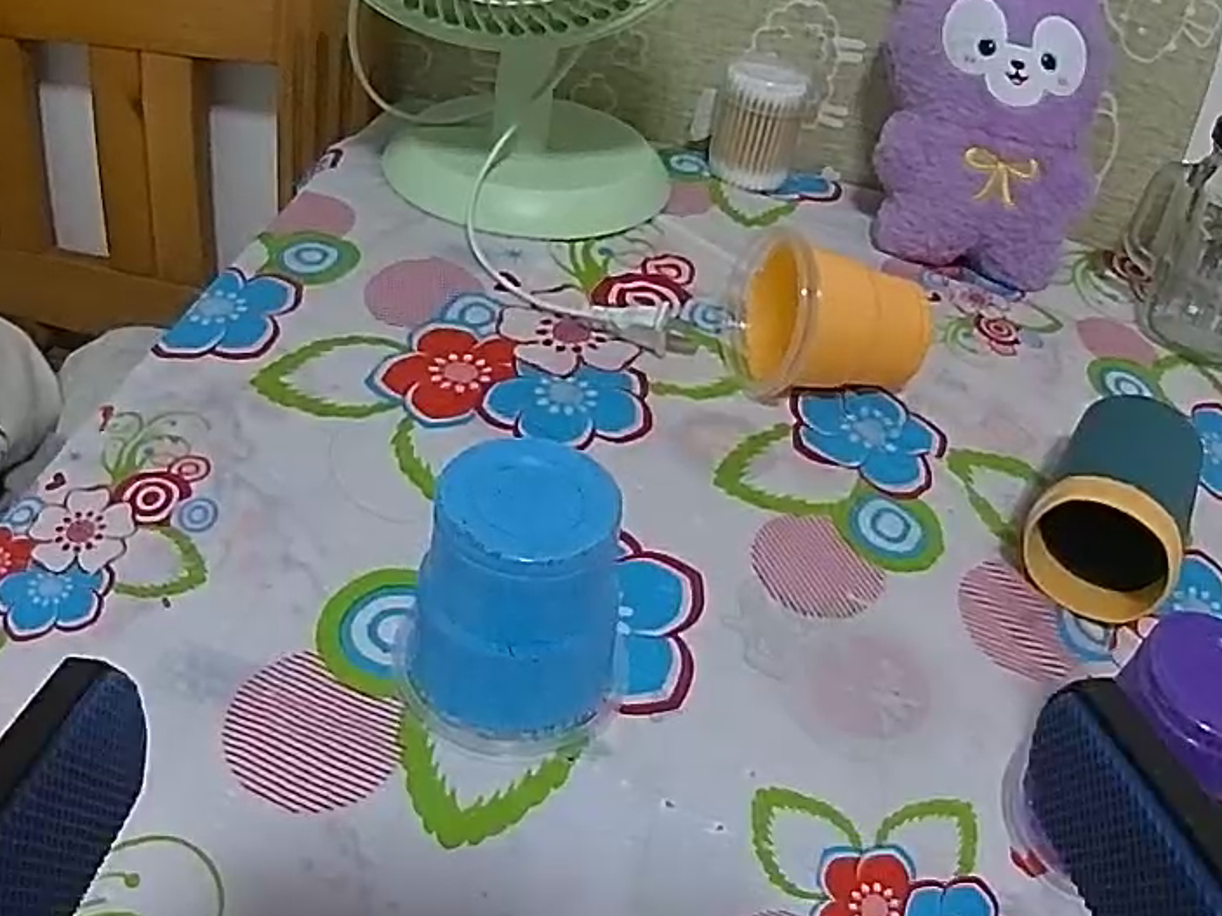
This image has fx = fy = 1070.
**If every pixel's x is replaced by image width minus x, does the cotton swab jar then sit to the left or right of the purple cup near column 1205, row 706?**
right

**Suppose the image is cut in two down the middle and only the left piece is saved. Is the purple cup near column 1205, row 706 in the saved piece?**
no

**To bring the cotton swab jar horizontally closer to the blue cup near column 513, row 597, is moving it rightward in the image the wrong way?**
yes

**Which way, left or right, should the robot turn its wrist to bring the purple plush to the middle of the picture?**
right

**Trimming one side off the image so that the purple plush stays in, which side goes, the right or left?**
left

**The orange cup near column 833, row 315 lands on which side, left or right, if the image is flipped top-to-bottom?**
right

